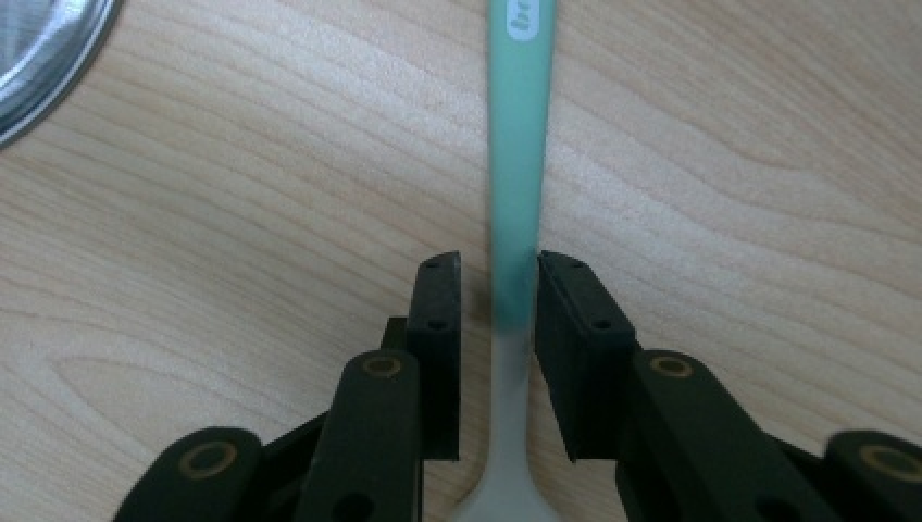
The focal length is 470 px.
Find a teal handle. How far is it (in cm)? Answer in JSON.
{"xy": [516, 240], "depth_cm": 9.9}
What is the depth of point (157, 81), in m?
0.112
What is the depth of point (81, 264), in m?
0.118
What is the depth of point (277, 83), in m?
0.112
